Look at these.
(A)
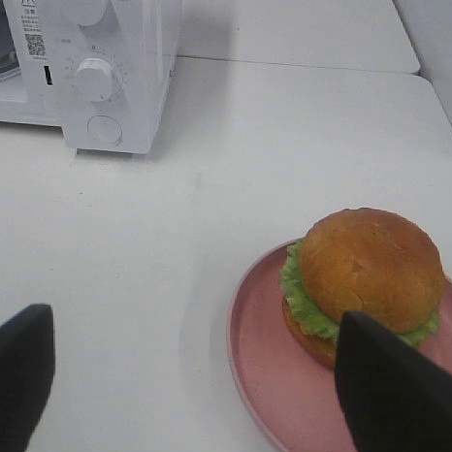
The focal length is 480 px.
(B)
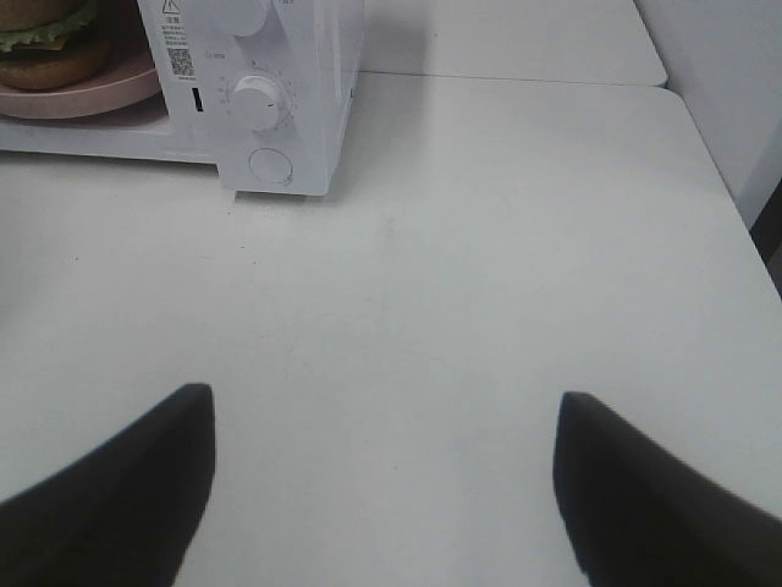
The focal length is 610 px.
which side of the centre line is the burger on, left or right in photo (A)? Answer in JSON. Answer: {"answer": "right"}
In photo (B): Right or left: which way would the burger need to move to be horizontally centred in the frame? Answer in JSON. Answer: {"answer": "right"}
